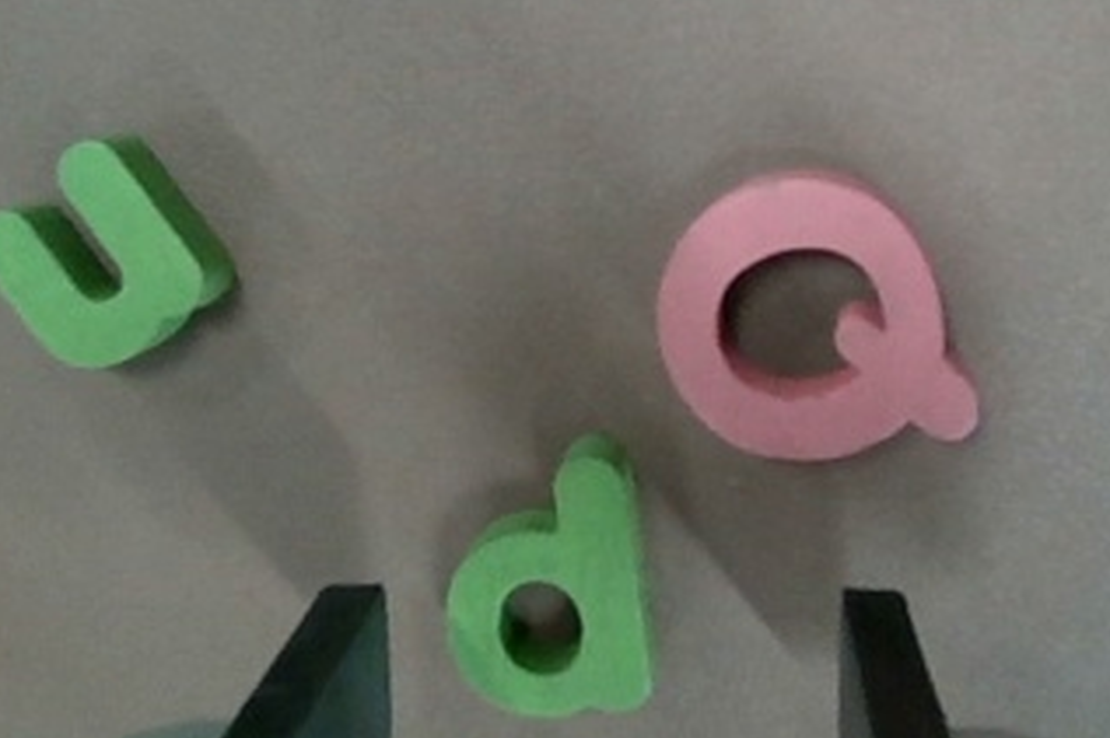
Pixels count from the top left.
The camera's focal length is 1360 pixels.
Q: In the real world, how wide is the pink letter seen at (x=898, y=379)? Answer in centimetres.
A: 3
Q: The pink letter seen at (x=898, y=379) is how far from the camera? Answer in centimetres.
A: 15
